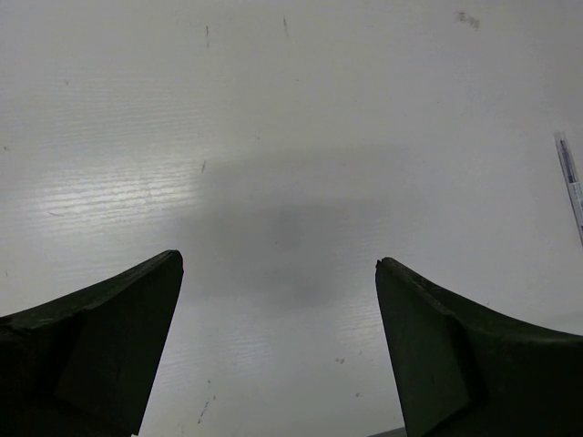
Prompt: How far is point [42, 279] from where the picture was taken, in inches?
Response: ~10.6 inches.

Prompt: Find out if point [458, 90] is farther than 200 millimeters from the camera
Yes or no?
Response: Yes.

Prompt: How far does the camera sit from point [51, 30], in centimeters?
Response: ~25.8 centimeters.

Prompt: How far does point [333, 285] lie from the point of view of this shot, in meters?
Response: ~0.322 meters.

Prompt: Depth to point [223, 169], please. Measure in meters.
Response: ~0.293 meters.

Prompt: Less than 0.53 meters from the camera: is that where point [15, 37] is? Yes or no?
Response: Yes.

